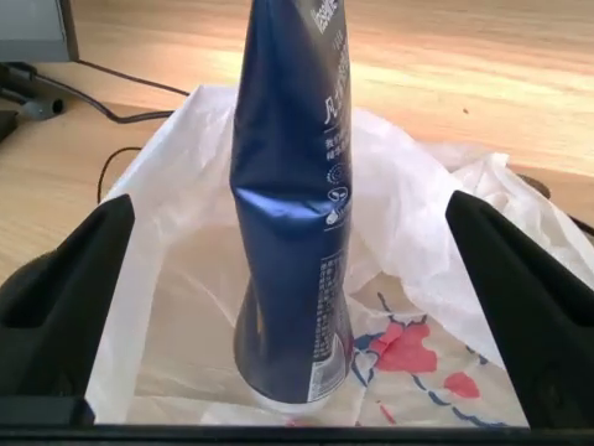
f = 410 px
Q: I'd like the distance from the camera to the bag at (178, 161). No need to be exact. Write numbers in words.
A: Eighteen centimetres.
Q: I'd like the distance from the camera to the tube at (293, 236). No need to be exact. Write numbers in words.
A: Eleven centimetres.
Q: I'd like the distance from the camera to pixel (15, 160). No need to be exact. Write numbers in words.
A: Thirty-eight centimetres.
